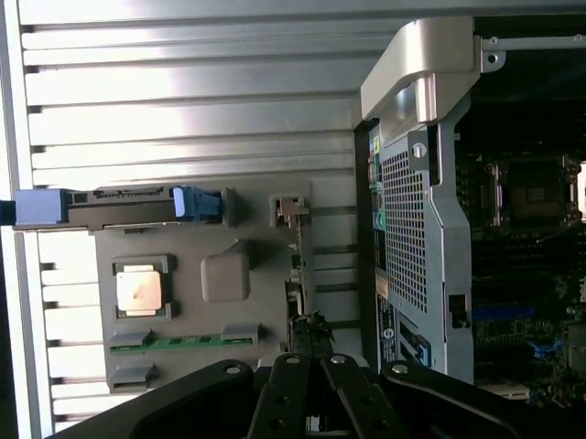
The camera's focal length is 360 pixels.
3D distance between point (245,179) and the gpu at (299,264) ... 12.1cm
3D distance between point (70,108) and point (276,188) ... 22.5cm
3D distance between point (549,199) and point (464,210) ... 8.8cm
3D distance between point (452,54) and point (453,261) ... 11.7cm
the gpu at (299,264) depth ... 29.2cm
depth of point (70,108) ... 36.3cm
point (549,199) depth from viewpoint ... 35.7cm
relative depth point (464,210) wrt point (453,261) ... 14.9cm
